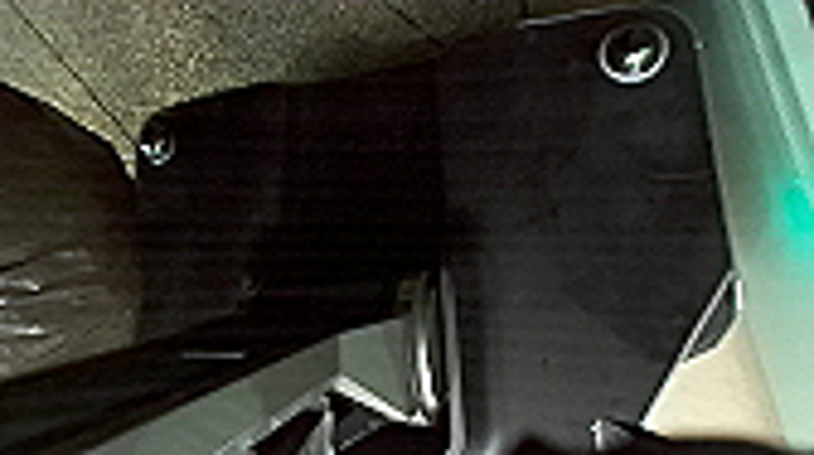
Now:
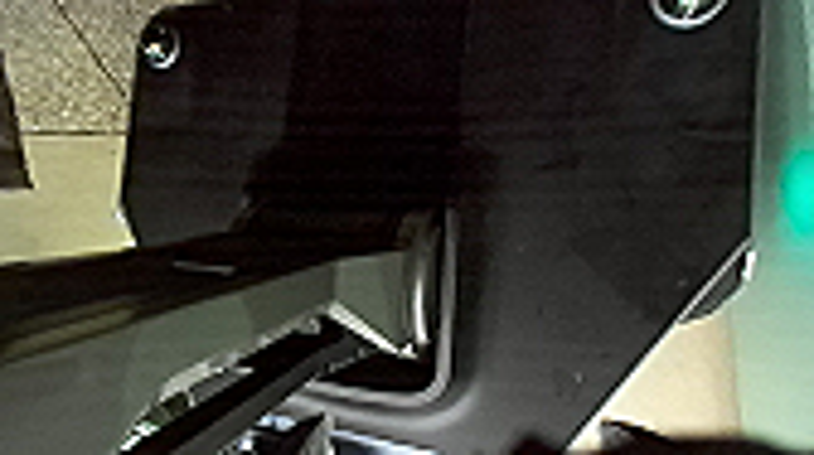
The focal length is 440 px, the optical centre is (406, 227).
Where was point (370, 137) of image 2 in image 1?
[360, 209]
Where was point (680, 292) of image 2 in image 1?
[677, 331]
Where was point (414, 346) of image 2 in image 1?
[424, 412]
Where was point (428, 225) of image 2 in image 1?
[424, 287]
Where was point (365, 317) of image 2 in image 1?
[373, 387]
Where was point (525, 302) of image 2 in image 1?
[528, 354]
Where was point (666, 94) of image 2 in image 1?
[629, 142]
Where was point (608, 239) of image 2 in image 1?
[598, 283]
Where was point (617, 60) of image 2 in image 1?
[580, 117]
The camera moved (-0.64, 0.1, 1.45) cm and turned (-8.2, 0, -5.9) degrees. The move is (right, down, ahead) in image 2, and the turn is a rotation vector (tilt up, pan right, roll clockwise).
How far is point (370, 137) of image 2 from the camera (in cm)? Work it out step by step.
In image 1: (360, 209)
Lens distortion: small
With the camera's turn undone = (360, 209) rotated by (8.2, 0, 5.9) degrees = (365, 140)
Shift in x = 365 - 370 = -5 px, too small to triangulate
Depth by eye ≈ 44.9 cm
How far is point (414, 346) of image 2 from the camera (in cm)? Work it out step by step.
In image 1: (424, 412)
Lens distortion: small
With the camera's turn undone = (424, 412) rotated by (8.2, 0, 5.9) degrees = (408, 343)
Shift in x = 408 - 414 = -6 px, too small to triangulate
Depth by eye ≈ 35.8 cm
